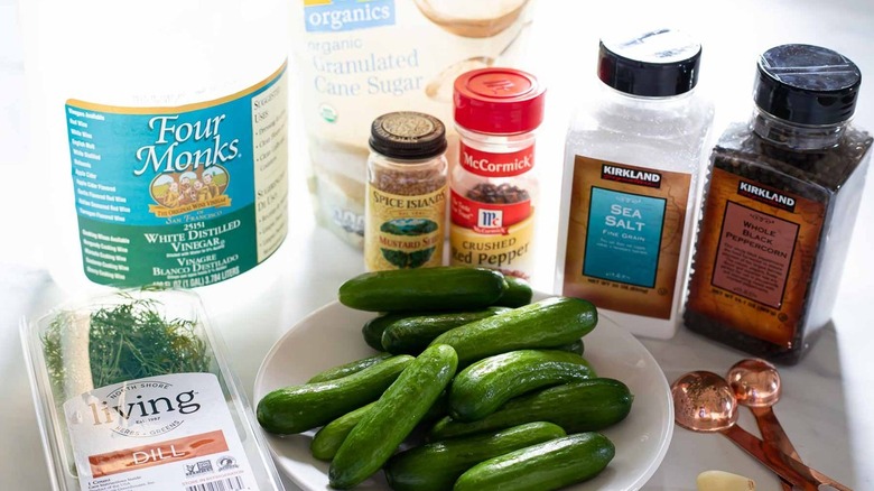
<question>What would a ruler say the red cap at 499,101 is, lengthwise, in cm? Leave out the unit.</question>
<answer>4.9</answer>
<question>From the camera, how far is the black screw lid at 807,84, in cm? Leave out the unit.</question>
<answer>100.1</answer>
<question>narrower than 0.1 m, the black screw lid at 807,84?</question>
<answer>Yes</answer>
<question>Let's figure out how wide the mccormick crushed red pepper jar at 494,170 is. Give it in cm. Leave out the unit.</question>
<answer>4.4</answer>
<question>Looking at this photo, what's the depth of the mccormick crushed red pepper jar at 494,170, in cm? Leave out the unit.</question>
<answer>107.4</answer>
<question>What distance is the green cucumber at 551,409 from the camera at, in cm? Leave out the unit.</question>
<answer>97.2</answer>
